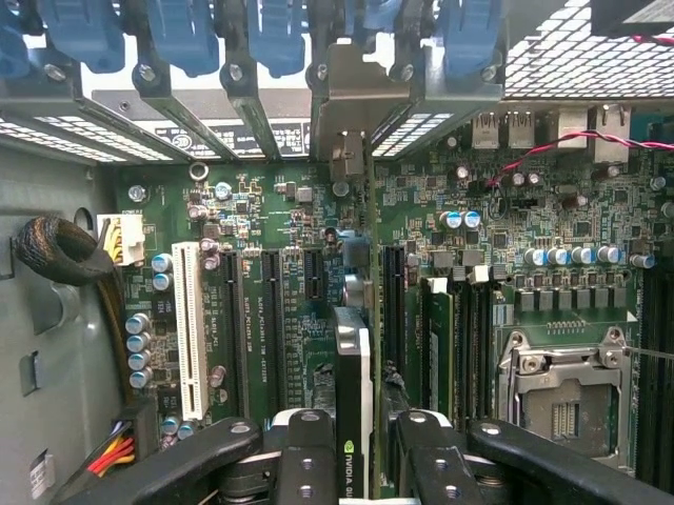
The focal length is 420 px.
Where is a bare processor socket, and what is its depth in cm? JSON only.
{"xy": [565, 396], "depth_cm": 22.5}
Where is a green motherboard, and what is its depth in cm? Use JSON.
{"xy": [264, 210], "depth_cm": 20.8}
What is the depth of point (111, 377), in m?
0.203
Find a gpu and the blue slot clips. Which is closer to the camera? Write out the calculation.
Gpu: at (352, 388), depth ≈ 13.4 cm
Blue slot clips: at (274, 33), depth ≈ 8.6 cm
Depths: 8.6 < 13.4
Closer to the camera: blue slot clips
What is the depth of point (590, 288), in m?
0.220
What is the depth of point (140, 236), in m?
0.197
